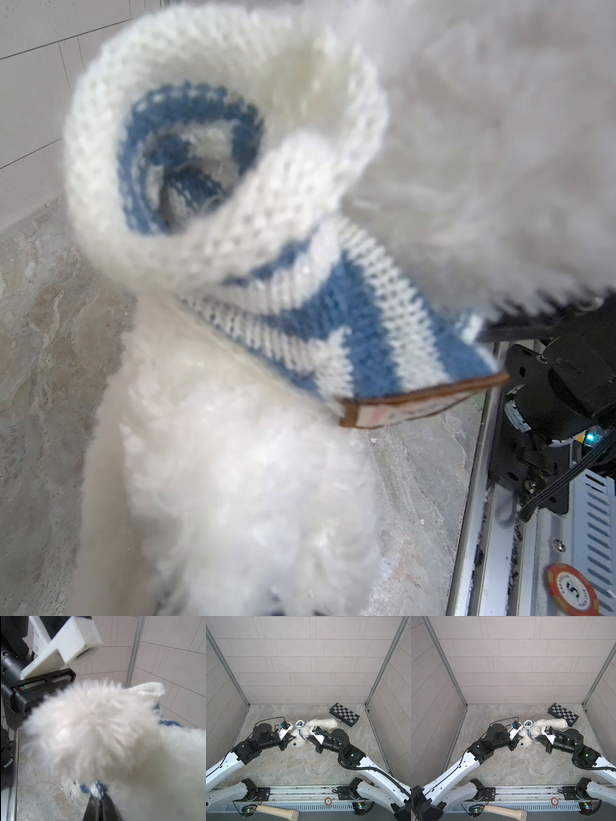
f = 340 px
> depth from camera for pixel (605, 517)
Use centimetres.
44.0 centimeters
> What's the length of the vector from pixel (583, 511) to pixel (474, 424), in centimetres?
11.5 centimeters
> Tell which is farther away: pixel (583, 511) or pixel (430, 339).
pixel (583, 511)
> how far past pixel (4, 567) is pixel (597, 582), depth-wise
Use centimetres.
15.9 centimeters
